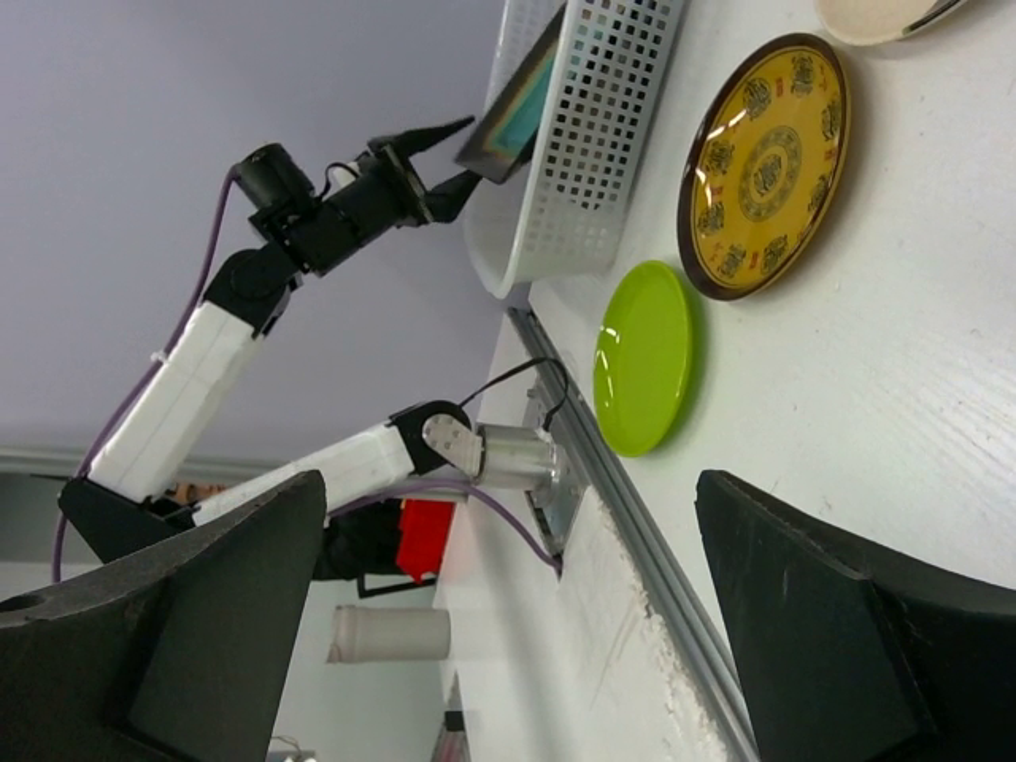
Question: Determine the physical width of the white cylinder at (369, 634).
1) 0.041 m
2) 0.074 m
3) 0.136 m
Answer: 2) 0.074 m

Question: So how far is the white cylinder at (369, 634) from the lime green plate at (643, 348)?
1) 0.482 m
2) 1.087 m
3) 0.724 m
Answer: 3) 0.724 m

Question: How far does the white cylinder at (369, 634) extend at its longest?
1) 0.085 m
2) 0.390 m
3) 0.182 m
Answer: 3) 0.182 m

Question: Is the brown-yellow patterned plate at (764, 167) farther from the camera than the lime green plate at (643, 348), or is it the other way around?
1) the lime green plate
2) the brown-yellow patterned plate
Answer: 1) the lime green plate

